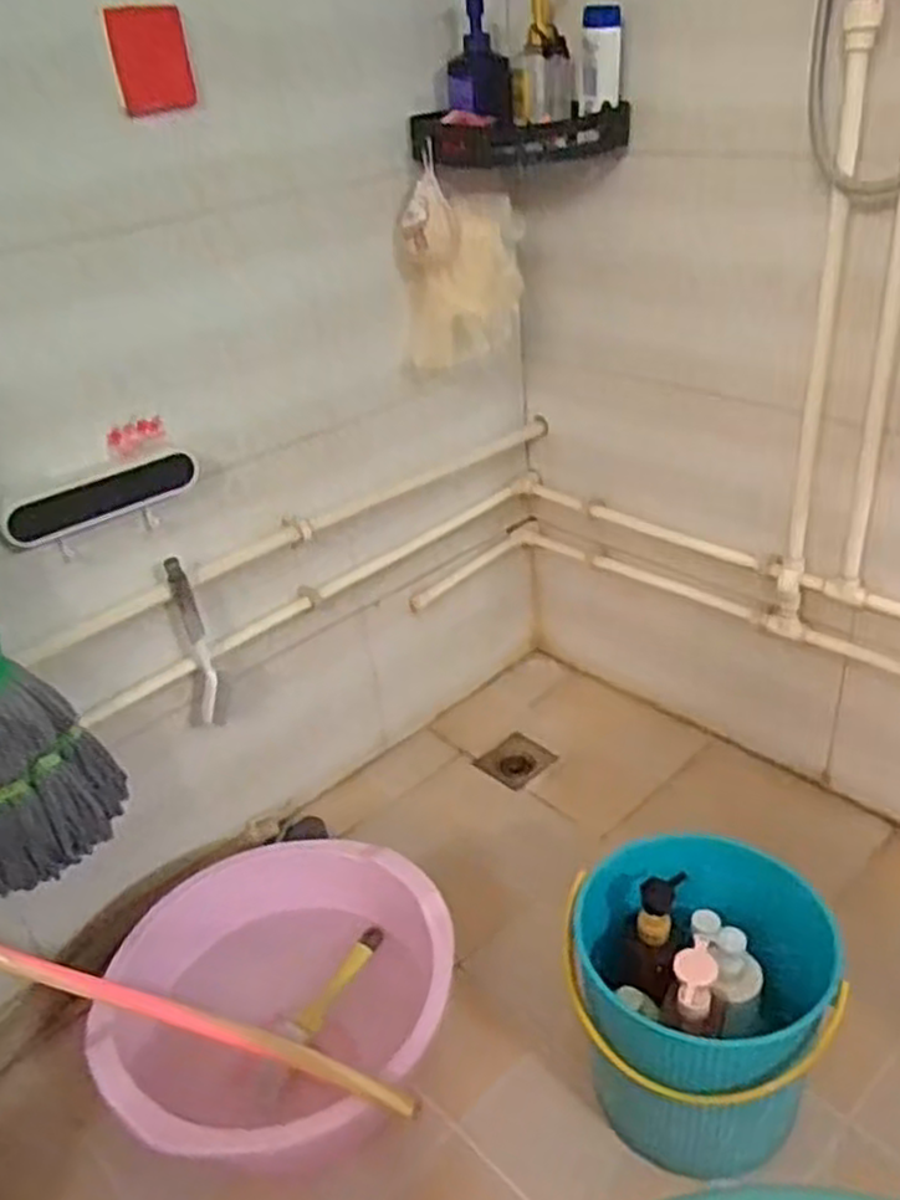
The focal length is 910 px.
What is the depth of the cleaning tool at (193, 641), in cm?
116.1
